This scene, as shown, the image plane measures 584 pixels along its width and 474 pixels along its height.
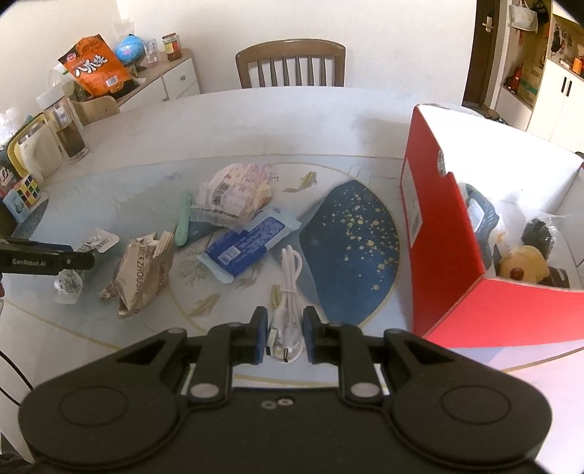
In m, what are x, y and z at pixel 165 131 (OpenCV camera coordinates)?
(-0.242, -0.236, 0.472)

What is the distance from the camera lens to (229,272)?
0.241 metres

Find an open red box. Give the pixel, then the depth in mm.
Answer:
(438,233), 175 mm

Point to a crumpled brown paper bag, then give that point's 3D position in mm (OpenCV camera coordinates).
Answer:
(142, 274), at (-124, 21, 213)

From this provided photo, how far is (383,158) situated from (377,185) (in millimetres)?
66

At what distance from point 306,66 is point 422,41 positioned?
1.790 ft

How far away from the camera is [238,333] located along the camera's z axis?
0.096 meters

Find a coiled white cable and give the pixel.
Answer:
[289, 276]

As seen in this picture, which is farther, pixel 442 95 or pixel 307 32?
pixel 442 95

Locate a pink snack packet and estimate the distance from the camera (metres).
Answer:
(237, 190), 0.265 metres

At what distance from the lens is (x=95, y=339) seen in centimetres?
21.8

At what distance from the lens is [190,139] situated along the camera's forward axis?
0.433 meters

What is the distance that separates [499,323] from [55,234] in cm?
56.0

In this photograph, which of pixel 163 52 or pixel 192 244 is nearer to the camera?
pixel 192 244

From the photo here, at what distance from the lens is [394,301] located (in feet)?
0.727

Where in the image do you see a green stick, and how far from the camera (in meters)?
(182, 218), 0.303 meters

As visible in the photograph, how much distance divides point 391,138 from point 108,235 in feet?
1.391

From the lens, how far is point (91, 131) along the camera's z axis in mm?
590

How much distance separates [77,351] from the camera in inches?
8.23

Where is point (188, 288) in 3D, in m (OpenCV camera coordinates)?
(-0.094, 0.038, 0.248)

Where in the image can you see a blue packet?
(248, 240)

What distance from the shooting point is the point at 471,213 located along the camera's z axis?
0.597 feet

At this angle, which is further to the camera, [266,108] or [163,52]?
[163,52]
